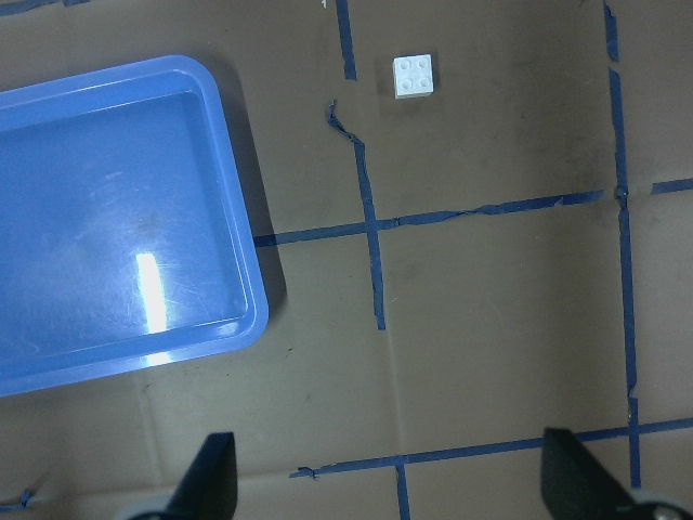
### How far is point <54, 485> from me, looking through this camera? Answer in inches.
20.5 inches.

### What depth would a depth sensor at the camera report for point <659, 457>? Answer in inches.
20.1 inches.

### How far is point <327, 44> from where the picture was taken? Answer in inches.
17.8 inches.

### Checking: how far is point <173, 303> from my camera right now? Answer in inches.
19.3 inches.

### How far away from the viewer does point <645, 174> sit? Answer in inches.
18.5 inches.

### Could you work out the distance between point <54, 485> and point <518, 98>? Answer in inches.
23.7 inches.

